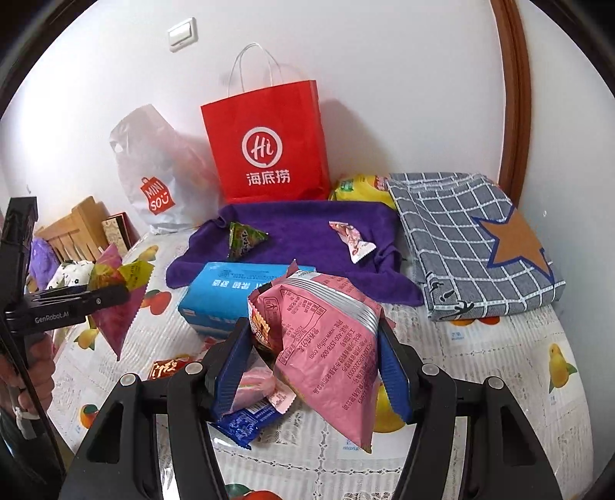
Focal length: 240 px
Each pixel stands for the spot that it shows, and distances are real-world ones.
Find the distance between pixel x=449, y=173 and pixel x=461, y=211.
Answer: 0.113 m
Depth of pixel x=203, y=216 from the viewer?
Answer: 0.506 m
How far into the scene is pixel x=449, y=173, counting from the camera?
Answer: 0.428 m
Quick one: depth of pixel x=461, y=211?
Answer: 0.374 m
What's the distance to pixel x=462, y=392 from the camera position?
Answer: 0.062 m
